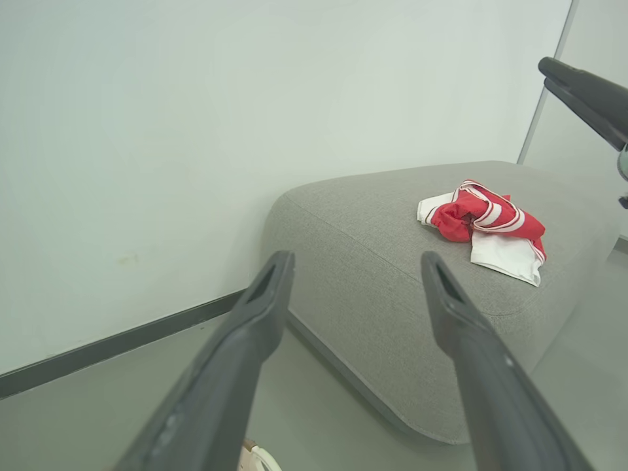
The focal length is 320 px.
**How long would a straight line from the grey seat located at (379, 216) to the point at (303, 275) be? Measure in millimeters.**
Somewhere around 176 millimeters.

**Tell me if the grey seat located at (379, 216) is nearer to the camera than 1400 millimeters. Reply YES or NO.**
YES.

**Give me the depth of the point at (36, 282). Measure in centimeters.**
About 52.7 centimeters.

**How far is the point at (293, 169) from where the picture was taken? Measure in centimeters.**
About 73.5 centimeters.

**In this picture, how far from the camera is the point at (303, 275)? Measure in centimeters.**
The depth is 58.9 centimeters.

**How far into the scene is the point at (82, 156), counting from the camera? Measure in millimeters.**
That's 499 millimeters.

